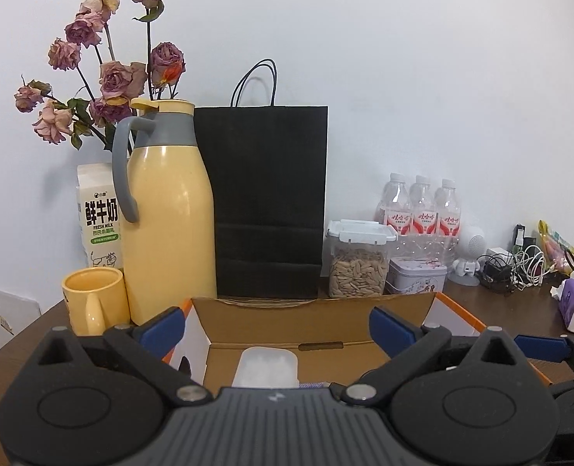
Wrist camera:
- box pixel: column 311, row 315
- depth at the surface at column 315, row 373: 300 mm
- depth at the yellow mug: 284 mm
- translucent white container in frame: yes
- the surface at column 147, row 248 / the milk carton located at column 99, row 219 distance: 161 mm
